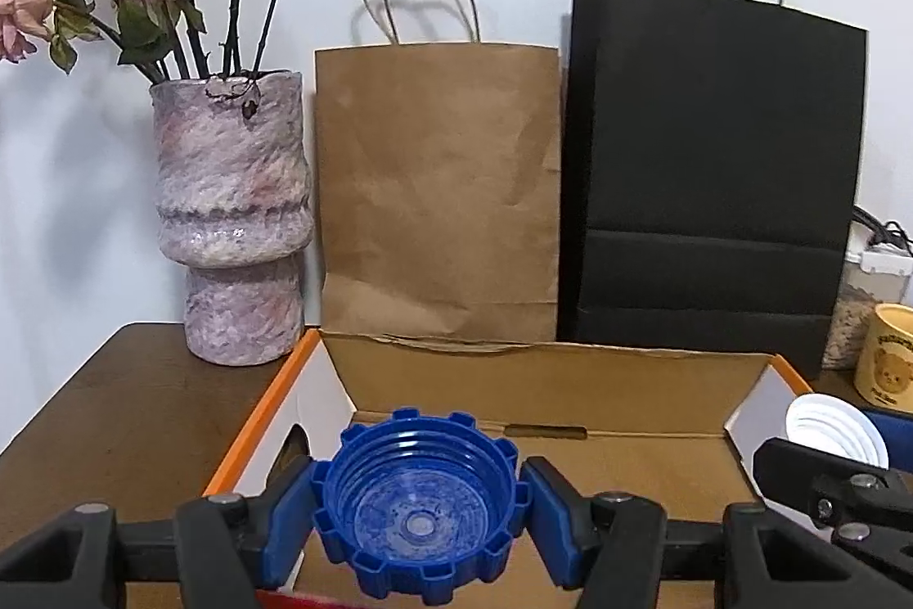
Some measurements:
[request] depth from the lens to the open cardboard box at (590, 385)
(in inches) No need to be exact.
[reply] That's 16 inches.
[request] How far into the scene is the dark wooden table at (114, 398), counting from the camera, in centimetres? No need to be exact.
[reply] I'd estimate 45 centimetres.
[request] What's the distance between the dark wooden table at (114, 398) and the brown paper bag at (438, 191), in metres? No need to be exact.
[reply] Close to 0.31 metres.
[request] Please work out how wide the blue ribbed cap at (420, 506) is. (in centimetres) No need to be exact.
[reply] roughly 5 centimetres
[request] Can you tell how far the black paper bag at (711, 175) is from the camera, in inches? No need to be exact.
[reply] That's 17 inches.
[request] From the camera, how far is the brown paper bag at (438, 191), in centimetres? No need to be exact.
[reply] That's 49 centimetres.
